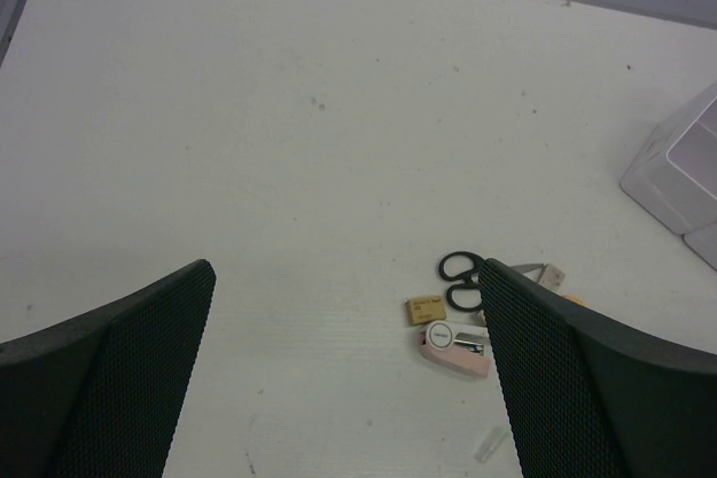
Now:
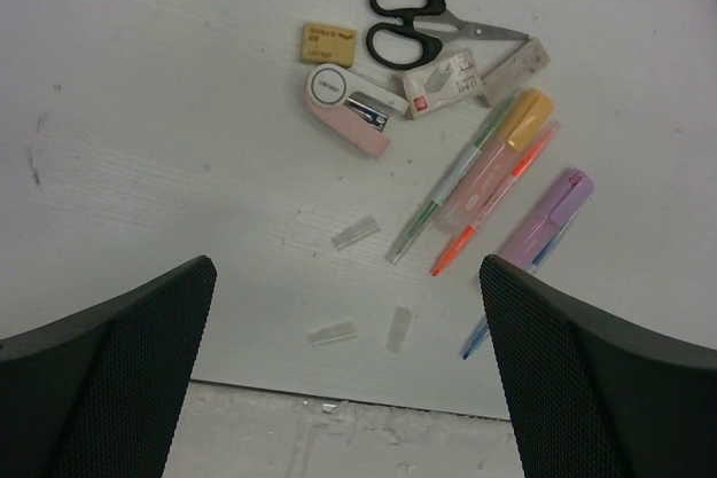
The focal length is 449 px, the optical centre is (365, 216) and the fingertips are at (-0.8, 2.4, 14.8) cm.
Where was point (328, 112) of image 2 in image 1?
[445, 353]
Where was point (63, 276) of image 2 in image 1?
out of view
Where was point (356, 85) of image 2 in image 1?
[457, 329]
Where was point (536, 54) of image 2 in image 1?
[555, 273]
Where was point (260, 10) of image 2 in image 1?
[377, 301]
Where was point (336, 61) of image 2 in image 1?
[436, 317]
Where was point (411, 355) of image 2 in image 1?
out of view
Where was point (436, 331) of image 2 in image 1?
out of view
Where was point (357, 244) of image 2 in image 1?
[494, 453]
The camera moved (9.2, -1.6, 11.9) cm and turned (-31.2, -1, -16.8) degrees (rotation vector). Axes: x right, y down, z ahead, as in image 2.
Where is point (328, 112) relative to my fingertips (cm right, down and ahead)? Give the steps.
In image 1: (445, 353)
Lens distortion: small
Without the rotation = (445, 353) rotated by (31.2, 1, 16.8) degrees = (445, 124)
Disparity in x = 445 - 328 = 117 px
Pixels from centre = 445 - 365 = 80 px
Depth = (focal length · move right - pixels from centre · move ahead) / disparity = (449 · 9.2 - 80 · 11.9) / 117 = (4130.8 - 952) / 117 = 3178.8 / 117 = 27.2 cm
Right of the camera = (x - centre x) · depth / focal length = (328 - 365) · 27.2 / 449 = -2.2 cm
Down from the camera = (y - centre y) · depth / focal length = (112 - 216) · 27.2 / 449 = -6.3 cm
From the fingertips = (right, down, depth) - fingertips = (-2.2, -6.3, 27.2) - (-0.8, 2.4, 14.8) = (-1.4, -8.7, 12.4) cm
Between the fingers? no
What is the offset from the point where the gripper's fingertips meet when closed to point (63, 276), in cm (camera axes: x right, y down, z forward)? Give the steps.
In image 1: out of view, so can't triangulate
Estimated depth ≈ 27.7 cm
Right of the camera ≈ -18.9 cm
Down from the camera ≈ 3.8 cm
From the fingertips = (right, down, depth) - fingertips = (-18.9, 3.8, 27.7) - (-0.8, 2.4, 14.8) = (-18.1, 1.4, 12.9) cm
Between the fingers? no
